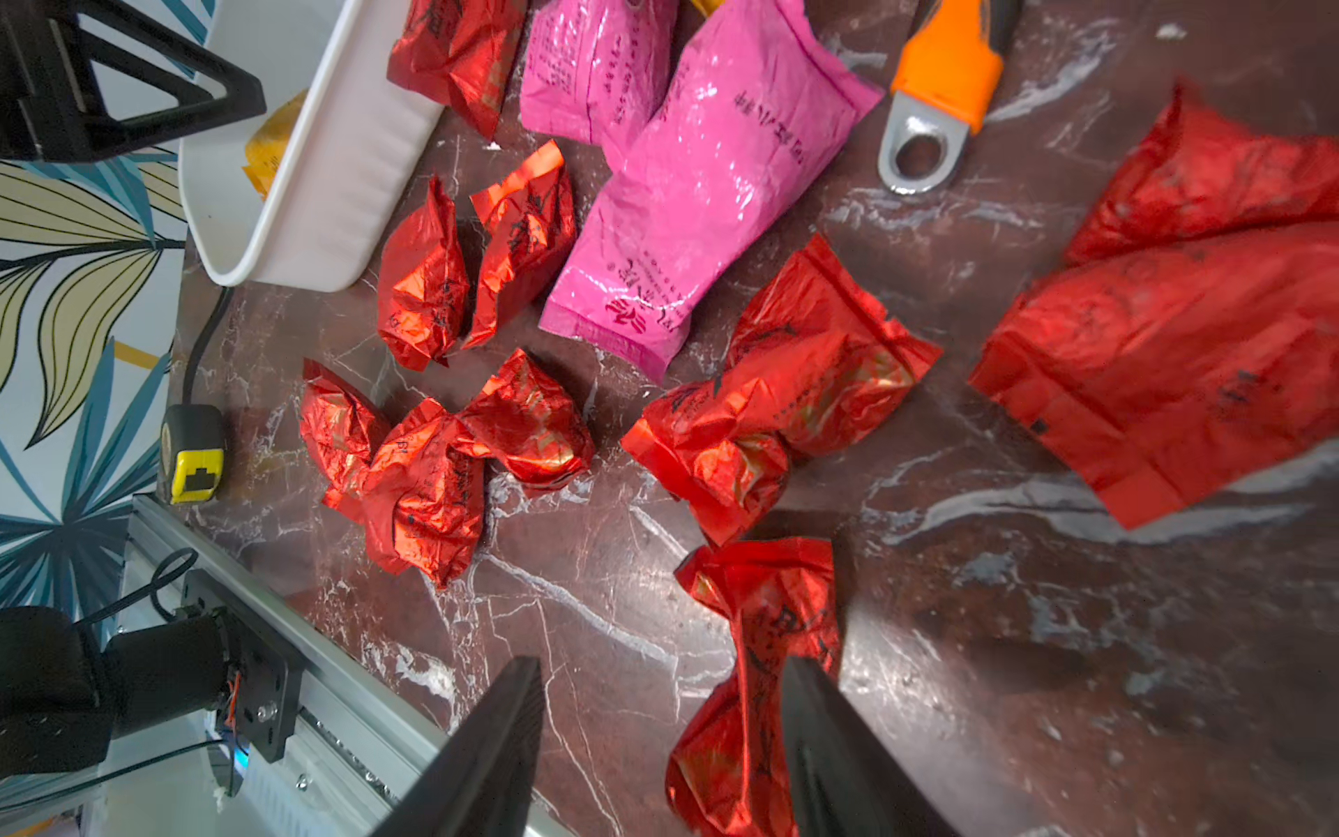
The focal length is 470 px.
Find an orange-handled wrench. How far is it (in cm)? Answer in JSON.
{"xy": [950, 65], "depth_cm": 13.7}
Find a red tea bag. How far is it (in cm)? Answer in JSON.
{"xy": [425, 280], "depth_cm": 23.6}
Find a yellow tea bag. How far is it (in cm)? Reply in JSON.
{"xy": [267, 146], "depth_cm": 28.4}
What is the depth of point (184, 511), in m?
0.460
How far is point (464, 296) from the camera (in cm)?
24.5
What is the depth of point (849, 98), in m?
0.150
